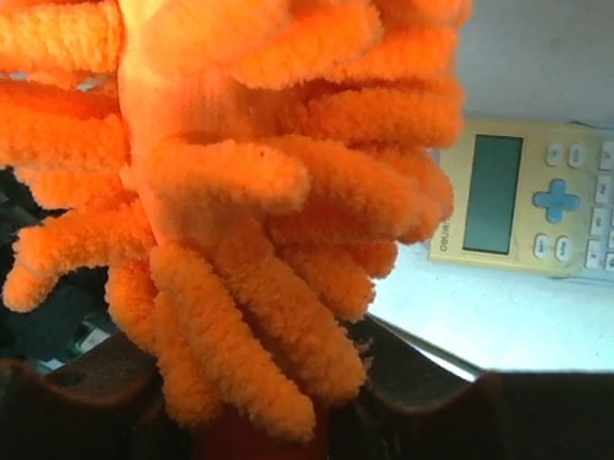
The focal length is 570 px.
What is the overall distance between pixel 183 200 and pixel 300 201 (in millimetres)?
14

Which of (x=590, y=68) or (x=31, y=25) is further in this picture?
(x=590, y=68)

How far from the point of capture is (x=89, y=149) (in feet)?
0.23

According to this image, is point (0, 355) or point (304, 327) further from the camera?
point (0, 355)

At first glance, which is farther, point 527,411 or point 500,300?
point 500,300

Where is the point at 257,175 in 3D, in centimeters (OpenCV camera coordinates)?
(-0.6, -0.6, 6.5)

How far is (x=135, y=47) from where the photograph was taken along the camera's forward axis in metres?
0.07

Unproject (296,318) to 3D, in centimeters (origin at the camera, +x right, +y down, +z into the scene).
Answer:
(-0.1, 1.1, 7.3)

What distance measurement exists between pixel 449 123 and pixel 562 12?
259mm

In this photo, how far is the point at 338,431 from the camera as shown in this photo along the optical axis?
76 millimetres

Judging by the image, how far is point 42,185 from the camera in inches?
3.08

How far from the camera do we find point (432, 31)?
7.6 cm

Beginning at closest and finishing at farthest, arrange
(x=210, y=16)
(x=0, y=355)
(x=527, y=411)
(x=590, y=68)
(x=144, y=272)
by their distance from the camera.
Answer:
(x=527, y=411), (x=210, y=16), (x=144, y=272), (x=0, y=355), (x=590, y=68)

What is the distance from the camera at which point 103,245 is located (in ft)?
0.25

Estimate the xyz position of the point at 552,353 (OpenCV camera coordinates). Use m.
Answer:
(0.130, 0.066, 0.315)

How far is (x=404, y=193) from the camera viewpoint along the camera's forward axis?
0.07m

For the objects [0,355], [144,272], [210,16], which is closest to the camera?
[210,16]

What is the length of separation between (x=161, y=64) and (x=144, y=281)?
31 millimetres

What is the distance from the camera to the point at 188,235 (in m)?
0.07

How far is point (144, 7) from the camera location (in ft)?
0.21

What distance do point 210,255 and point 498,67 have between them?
27.2 centimetres

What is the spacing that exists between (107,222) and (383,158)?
0.127 feet
